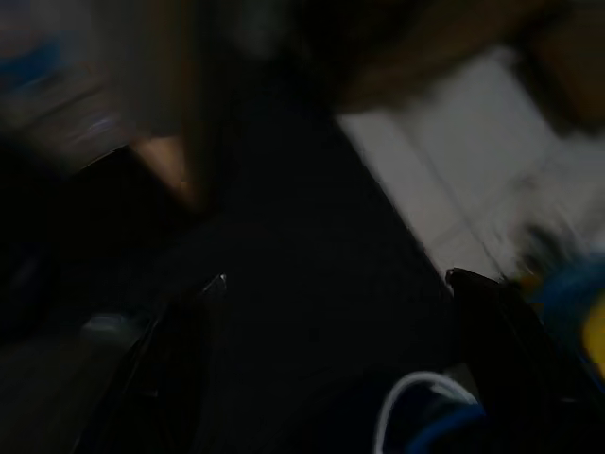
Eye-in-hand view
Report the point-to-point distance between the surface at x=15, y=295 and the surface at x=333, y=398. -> The straight-line distance between the surface at x=15, y=295 and the surface at x=333, y=398 is 36.3 centimetres.
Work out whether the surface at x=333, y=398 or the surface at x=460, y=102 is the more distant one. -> Checking the surface at x=333, y=398 against the surface at x=460, y=102, the farther from the camera turns out to be the surface at x=460, y=102.
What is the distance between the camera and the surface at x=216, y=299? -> The surface at x=216, y=299 is at a depth of 10.8 centimetres.
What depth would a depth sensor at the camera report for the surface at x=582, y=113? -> From the lens, the surface at x=582, y=113 is about 76.8 centimetres away.
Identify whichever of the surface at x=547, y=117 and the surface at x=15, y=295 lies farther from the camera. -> Of the surface at x=547, y=117 and the surface at x=15, y=295, the one farther from the camera is the surface at x=547, y=117.
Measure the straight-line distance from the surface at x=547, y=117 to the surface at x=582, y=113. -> The distance of the surface at x=547, y=117 from the surface at x=582, y=113 is about 6.8 centimetres.
